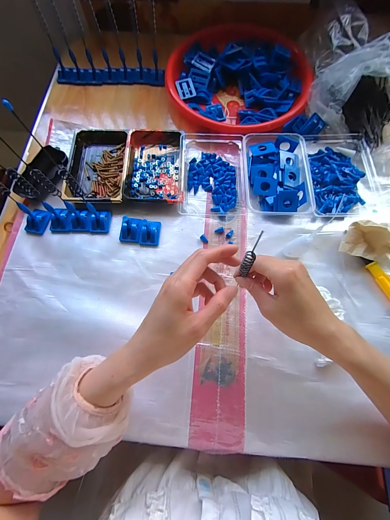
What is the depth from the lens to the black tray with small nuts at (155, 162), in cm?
45.1
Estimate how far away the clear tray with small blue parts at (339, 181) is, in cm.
44.2
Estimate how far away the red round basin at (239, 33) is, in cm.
50.4
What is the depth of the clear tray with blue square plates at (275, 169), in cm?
43.5
